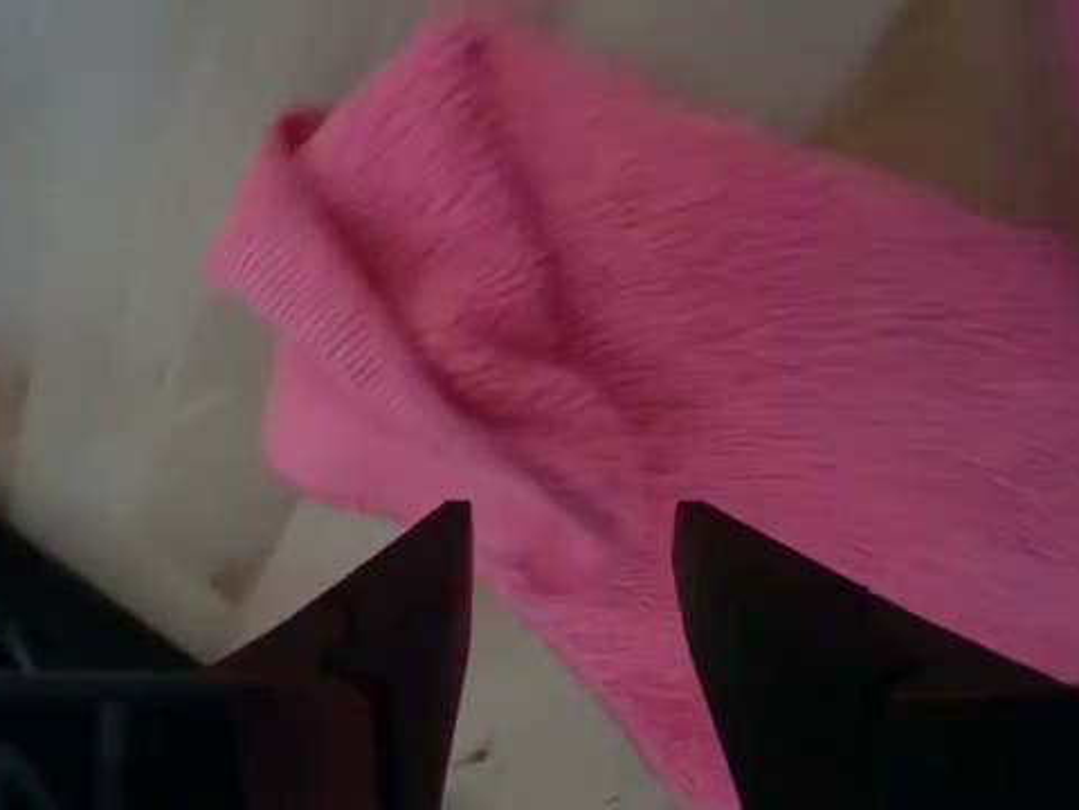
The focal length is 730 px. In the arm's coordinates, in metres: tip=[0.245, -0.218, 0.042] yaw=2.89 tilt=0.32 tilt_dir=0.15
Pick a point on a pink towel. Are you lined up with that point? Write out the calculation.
Pink towel: pixel (619, 311)
Going straight down, the gripper lands at: (634, 405)
Error right in the image ~ -0.004 m
Error up in the image ~ 0.020 m
Image right, in the arm's axes = (cos(yaw), sin(yaw)) = (cos(2.89), sin(2.89)) = (-0.969, 0.249)
Image up, in the arm's axes = (-sin(yaw), cos(yaw)) = (-0.249, -0.969)
Move = error right * image right + error up * image up = -0.004 * (-0.969, 0.249) + 0.020 * (-0.249, -0.969) = (-0.001, -0.020) m
Target = tip + move = (0.245, -0.218) + (-0.001, -0.020) = (0.244, -0.238) m
Distance to move = sqrt((-0.001)**2 + (-0.020)**2) = 0.02002 m
Lined up (within 0.02 m)? 0.02002 >= 0.02, so no
